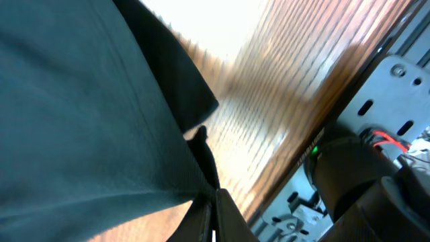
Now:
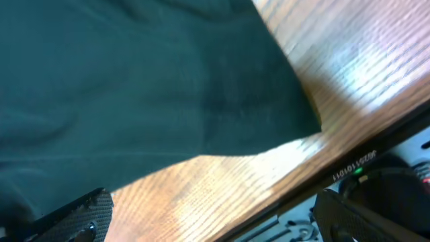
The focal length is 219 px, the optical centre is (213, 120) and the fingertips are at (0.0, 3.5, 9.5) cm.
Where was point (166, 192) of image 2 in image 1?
[159, 215]
